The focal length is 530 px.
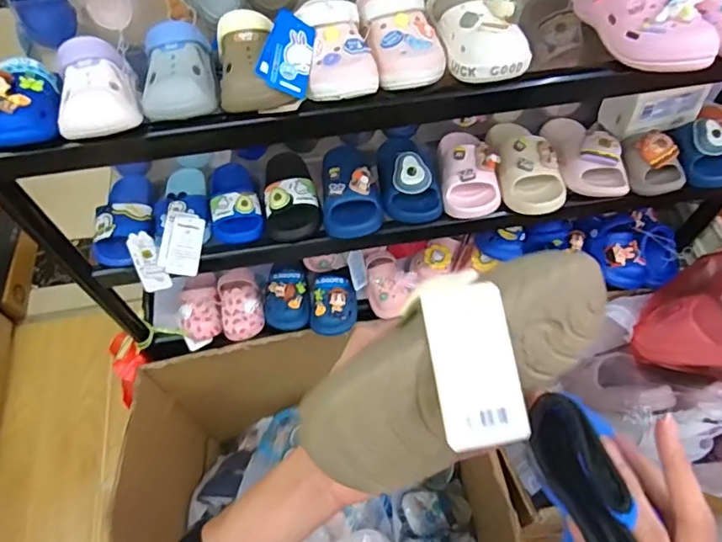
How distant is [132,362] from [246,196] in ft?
1.428

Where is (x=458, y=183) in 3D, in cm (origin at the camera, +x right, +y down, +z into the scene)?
(15.1, -13.5, 81.7)

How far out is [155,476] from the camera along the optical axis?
1.238 meters

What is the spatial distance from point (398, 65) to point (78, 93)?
0.349 m

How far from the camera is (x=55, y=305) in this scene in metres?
1.952

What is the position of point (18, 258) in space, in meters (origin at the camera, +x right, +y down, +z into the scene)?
(-1.192, -0.043, 1.832)

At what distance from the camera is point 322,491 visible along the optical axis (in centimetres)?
37.4

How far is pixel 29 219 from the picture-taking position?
69.1 centimetres

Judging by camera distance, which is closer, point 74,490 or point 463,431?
point 463,431

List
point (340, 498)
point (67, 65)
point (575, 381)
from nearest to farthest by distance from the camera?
point (340, 498), point (67, 65), point (575, 381)

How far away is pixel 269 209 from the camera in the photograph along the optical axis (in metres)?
0.823

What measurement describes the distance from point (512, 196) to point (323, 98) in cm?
36.9

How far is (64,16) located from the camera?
0.711 m

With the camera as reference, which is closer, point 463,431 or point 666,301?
point 463,431

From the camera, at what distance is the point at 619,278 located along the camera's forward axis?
1.003m

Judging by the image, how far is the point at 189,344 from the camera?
993 mm

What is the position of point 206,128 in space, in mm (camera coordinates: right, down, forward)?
(-181, -167, 617)

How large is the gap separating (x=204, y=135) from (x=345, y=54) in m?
0.196

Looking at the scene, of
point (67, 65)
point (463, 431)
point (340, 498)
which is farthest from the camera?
point (67, 65)

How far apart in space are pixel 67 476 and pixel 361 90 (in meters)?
1.611

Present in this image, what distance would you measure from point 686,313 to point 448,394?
80.1 cm

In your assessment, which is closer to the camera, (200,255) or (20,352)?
(200,255)

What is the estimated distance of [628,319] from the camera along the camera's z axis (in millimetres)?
966
